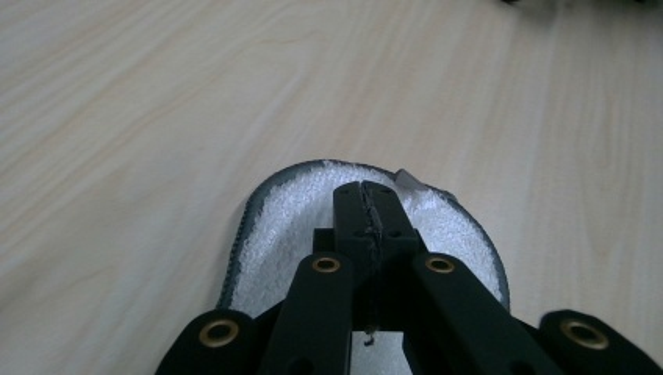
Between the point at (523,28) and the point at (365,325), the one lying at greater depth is the point at (523,28).
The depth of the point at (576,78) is 0.21 m.
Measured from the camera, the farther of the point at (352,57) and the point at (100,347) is the point at (352,57).
